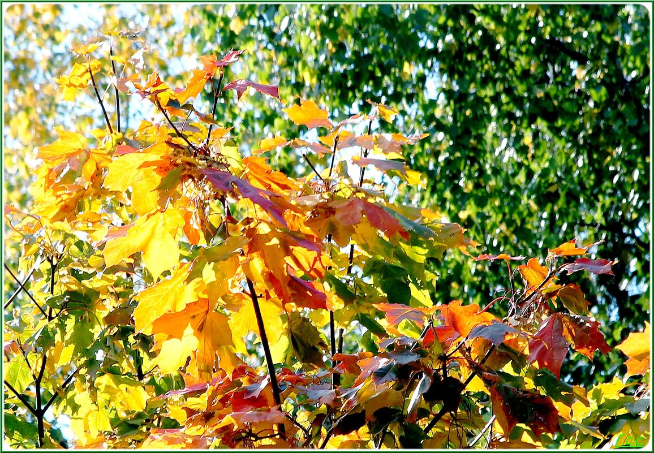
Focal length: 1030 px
The camera sees the reddish-purple leaf near (245, 192) at a depth of 5.2 feet.
The camera sees the red leaf near (523, 410) at a depth of 5.2 feet.
The camera sees the yellow maple leaf near (147, 242) at a depth of 5.6 feet.
The camera sees point (586, 336) at a depth of 5.7 feet.
The camera sees point (71, 196) at a depth of 7.0 feet.
